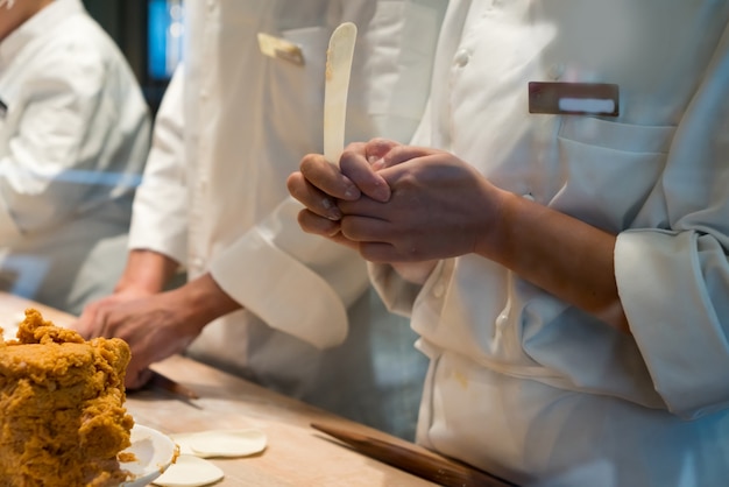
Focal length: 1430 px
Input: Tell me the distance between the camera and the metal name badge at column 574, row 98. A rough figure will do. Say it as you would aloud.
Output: Four feet
